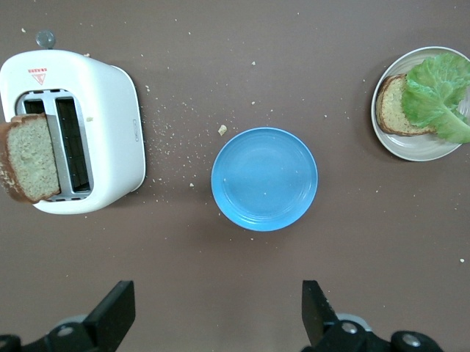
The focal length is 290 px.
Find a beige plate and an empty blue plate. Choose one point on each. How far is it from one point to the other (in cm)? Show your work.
Beige plate: at (418, 151), depth ≈ 52.8 cm
Empty blue plate: at (264, 178), depth ≈ 54.7 cm
Difference in the image plane ≈ 29.2 cm
Depth difference = 54.7 − 52.8 = 1.9 cm
Total distance = √(difference in the image plane² + depth difference²) = √(29.2² + 1.9²) = 29.3 cm
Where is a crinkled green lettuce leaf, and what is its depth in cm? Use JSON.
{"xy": [437, 96], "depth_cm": 47.1}
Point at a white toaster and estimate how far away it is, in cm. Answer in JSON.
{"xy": [110, 125], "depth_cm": 39.5}
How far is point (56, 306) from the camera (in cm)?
61.2
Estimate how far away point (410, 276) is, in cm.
59.3
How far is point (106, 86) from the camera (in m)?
0.40
